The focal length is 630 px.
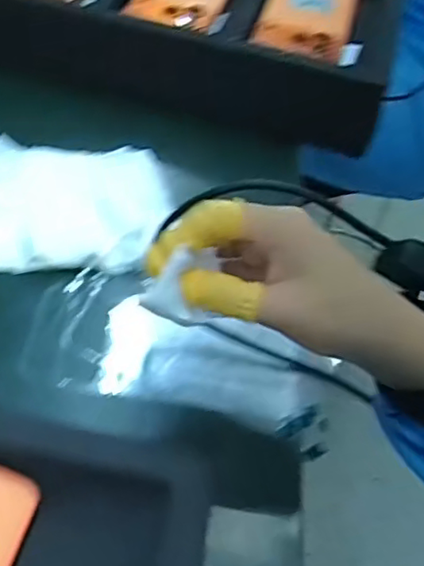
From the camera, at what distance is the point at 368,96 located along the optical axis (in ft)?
1.63

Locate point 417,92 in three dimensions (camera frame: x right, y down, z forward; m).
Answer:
(0.263, -0.246, 0.873)

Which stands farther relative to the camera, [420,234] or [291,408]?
[420,234]

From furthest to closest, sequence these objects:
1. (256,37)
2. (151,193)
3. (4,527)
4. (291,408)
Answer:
(256,37) > (151,193) > (291,408) > (4,527)

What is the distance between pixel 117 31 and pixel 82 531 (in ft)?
1.28

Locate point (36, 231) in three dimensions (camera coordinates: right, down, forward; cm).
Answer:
(-12.0, -3.5, 42.1)

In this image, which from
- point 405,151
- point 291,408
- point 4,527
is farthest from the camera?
point 405,151

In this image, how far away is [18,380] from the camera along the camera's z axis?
35.1cm

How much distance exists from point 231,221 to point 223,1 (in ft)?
1.29

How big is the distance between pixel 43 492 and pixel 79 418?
0.05 m

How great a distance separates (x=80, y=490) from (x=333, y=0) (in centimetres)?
50.6

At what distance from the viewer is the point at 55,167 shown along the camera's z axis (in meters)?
0.46

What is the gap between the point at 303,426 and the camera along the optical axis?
36.4 cm

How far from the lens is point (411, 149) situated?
2.908 feet

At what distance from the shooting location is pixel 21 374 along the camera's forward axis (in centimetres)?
35.4

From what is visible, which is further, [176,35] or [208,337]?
[176,35]

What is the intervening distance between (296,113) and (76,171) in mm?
175

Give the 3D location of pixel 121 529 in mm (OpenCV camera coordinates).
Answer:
(-42, 114, 283)

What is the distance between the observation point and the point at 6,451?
1.013 ft

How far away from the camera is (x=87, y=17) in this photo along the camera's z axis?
513mm

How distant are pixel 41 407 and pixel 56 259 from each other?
0.363ft

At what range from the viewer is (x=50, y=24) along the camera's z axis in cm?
52.1

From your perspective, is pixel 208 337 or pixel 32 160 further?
pixel 32 160
